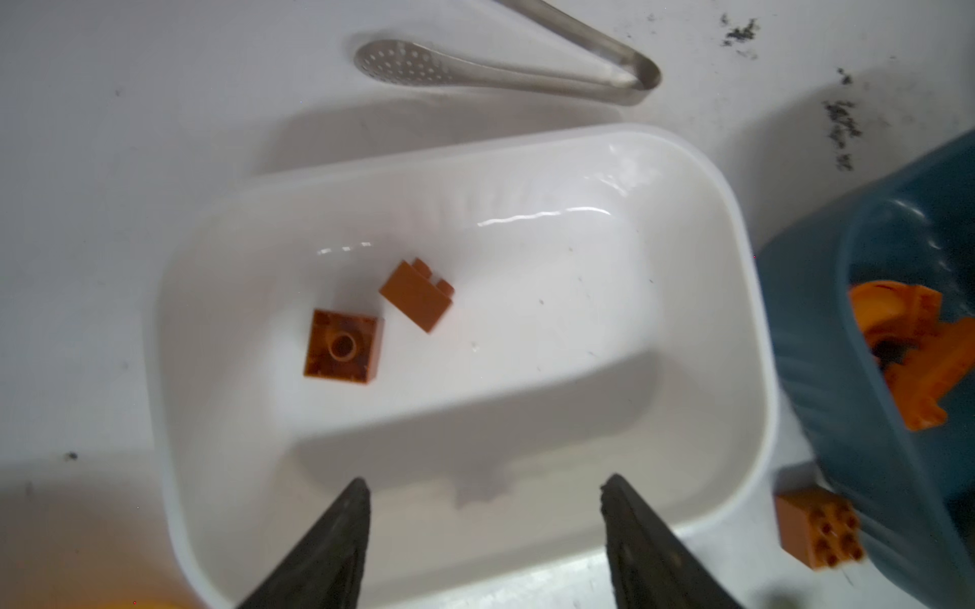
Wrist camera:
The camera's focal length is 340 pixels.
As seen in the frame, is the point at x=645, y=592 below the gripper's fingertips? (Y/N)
Y.

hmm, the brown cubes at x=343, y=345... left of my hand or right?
Left, as far as I can tell.

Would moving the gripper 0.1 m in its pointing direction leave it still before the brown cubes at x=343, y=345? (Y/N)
N

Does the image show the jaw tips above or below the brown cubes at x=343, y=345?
The jaw tips appear below the brown cubes at x=343, y=345 in the image.

